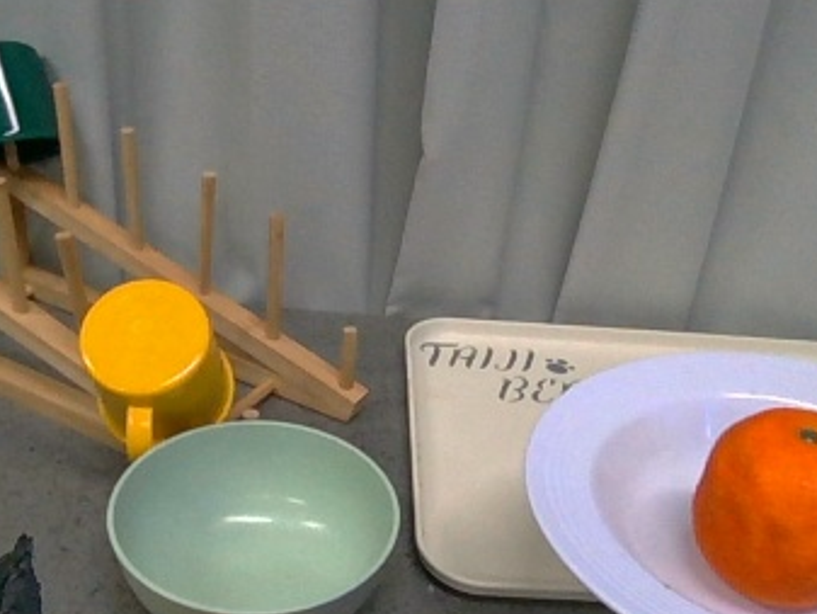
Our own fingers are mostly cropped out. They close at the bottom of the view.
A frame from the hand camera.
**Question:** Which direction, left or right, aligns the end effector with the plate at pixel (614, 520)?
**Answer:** Right

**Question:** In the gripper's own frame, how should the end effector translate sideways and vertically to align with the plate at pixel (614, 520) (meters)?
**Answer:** 0.108 m right; 0.187 m down

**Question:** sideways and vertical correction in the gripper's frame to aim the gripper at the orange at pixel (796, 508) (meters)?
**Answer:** 0.174 m right; 0.164 m down

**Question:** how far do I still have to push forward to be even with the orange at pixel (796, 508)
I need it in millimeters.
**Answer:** About 242 mm

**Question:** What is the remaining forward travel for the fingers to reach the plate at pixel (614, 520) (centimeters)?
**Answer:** About 26.6 cm

